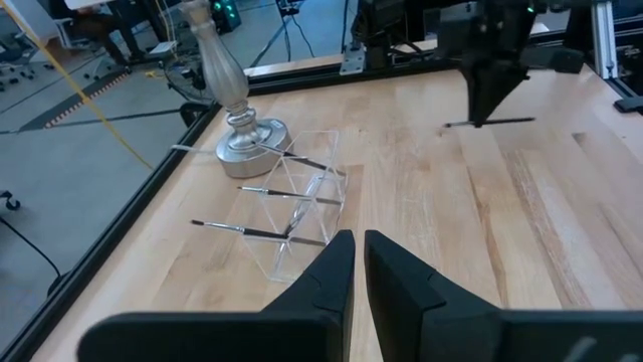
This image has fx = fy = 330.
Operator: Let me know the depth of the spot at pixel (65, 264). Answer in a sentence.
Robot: The camera sees the spot at pixel (65, 264) at a depth of 1.786 m.
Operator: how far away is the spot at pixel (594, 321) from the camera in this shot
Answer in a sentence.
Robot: The depth at the spot at pixel (594, 321) is 0.034 m.
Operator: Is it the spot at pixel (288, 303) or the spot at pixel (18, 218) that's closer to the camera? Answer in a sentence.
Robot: In this photo, of the spot at pixel (288, 303) and the spot at pixel (18, 218), the one closer to the camera is the spot at pixel (288, 303).
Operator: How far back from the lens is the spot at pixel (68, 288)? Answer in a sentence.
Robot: The camera's distance to the spot at pixel (68, 288) comes out to 0.404 m.
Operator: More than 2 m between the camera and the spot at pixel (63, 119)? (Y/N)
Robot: Y
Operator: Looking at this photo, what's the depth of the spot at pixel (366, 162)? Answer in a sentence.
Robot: Measured from the camera, the spot at pixel (366, 162) is 0.490 m away.
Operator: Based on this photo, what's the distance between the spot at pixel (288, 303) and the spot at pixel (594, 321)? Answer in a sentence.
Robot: Measured point to point, the spot at pixel (288, 303) and the spot at pixel (594, 321) are 0.045 m apart.
